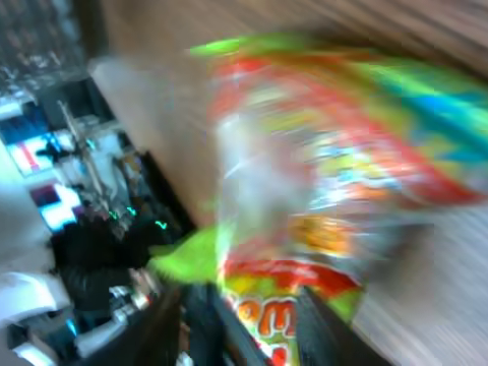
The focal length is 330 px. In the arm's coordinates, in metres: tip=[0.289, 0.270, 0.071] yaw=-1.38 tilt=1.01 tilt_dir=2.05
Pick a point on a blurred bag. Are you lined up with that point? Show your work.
Blurred bag: at (351, 173)
Spot straight below the gripper: (345, 238)
Error right in the picture ≈ -0.005 m
Error up in the picture ≈ 0.024 m
Picture right, in the arm's axes = (cos(yaw), sin(yaw)) = (cos(-1.38), sin(-1.38)) = (0.190, -0.982)
Picture up, in the arm's axes = (-sin(yaw), cos(yaw)) = (0.982, 0.190)
Move = error right × picture right + error up × picture up = -0.005 × (0.190, -0.982) + 0.024 × (0.982, 0.190) = (0.023, 0.009) m
Target = tip + move = (0.289, 0.270) + (0.023, 0.009) = (0.312, 0.279) m
Distance to move = √(0.023² + 0.009²) = 0.025 m
Lined up (within 0.02 m)? 0.025 ≥ 0.02, so no
